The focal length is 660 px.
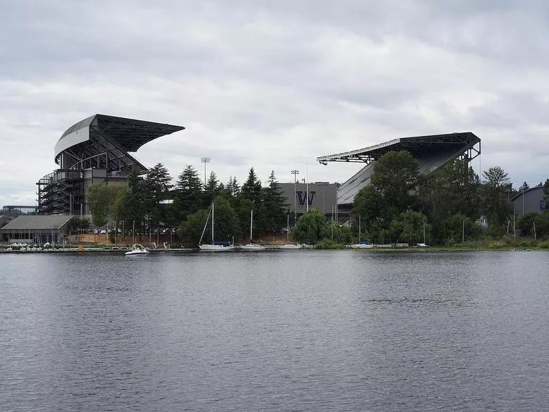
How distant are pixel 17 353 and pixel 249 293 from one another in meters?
25.5

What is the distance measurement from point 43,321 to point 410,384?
2258cm

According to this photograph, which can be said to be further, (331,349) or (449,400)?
(331,349)

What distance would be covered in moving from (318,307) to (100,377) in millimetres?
20583

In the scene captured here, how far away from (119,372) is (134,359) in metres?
2.17

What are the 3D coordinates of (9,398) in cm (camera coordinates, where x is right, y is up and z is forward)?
(-847, -616, 2114)

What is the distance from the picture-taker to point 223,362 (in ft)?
85.9

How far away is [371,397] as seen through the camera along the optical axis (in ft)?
69.8

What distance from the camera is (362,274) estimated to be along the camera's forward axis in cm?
7069

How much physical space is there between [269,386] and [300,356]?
4.61 m

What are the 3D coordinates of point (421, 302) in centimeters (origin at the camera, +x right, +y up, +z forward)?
(1009, -661, 4528)

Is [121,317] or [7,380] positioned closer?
[7,380]

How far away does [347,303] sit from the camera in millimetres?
44656

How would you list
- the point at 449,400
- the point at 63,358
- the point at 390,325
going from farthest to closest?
the point at 390,325 → the point at 63,358 → the point at 449,400

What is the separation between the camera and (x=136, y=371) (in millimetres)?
24688

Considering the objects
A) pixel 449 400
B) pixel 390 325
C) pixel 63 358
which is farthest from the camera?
pixel 390 325

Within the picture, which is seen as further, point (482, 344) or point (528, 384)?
point (482, 344)

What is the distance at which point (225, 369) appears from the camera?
25.0 metres

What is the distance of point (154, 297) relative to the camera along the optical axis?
49.2m

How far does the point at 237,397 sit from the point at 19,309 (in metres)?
26.3

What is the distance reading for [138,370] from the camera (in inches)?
981

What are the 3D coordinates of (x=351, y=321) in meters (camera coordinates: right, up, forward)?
(4.24, -6.37, 36.62)

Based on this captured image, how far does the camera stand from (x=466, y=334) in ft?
107
